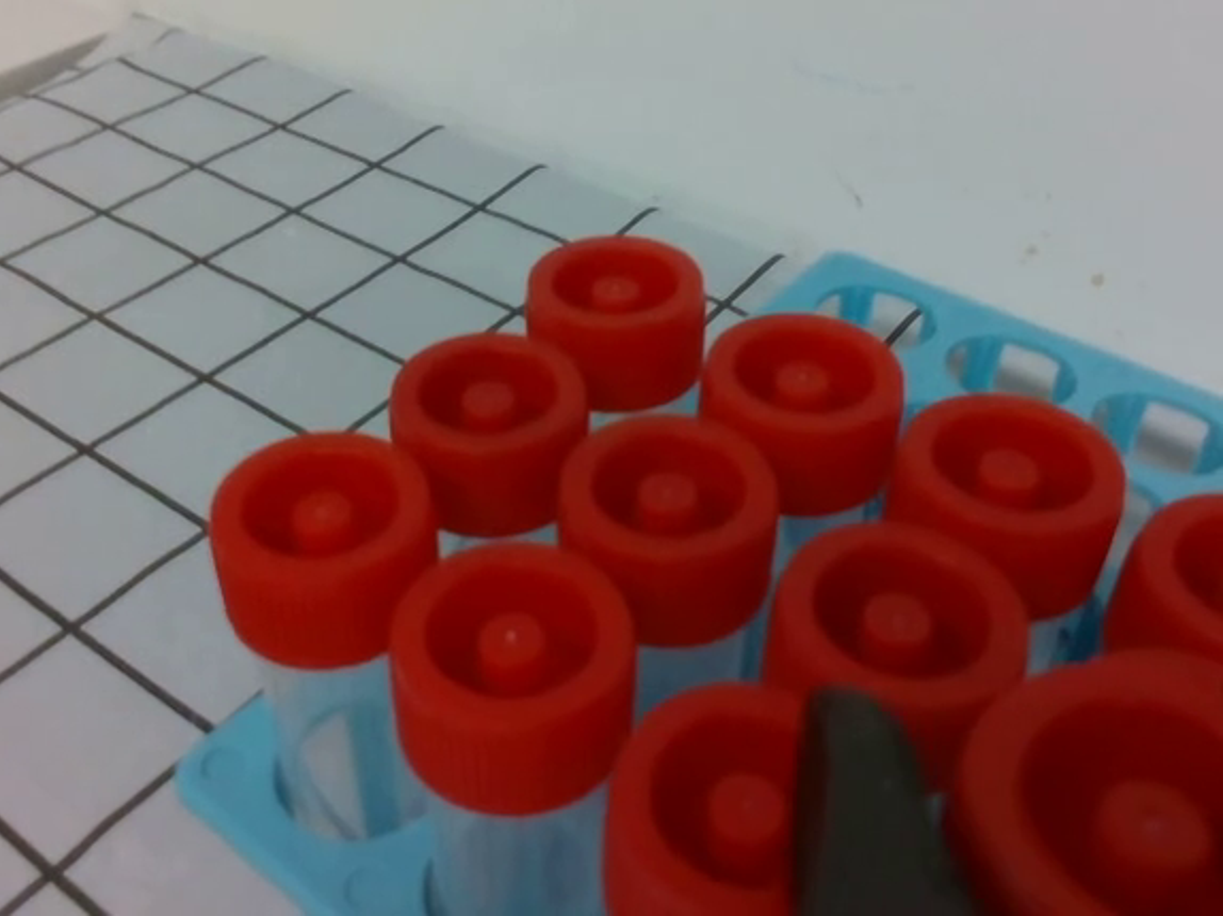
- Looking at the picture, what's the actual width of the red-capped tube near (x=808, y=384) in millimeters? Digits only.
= 25
